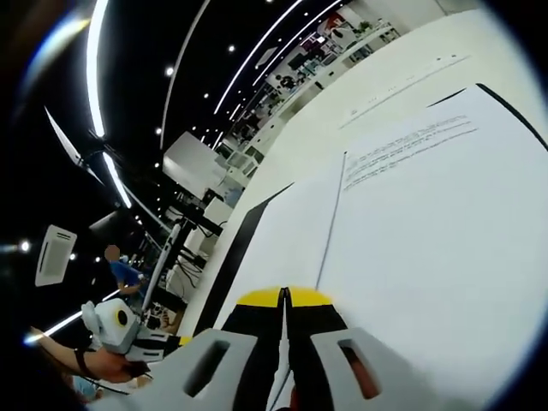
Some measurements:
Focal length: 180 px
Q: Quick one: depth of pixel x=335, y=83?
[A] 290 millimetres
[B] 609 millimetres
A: [B]
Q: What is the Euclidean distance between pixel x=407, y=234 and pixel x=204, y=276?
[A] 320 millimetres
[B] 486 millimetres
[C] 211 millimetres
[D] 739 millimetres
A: [B]
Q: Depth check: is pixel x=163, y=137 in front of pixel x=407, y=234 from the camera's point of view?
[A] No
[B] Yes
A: [A]
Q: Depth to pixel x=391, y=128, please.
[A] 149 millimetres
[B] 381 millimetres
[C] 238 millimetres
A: [A]
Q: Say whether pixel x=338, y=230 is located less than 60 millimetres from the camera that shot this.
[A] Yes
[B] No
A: [B]
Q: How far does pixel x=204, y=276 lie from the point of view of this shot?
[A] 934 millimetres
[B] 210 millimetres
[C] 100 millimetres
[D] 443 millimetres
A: [D]
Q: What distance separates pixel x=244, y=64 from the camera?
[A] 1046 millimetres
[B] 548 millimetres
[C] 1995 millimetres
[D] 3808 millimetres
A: [D]
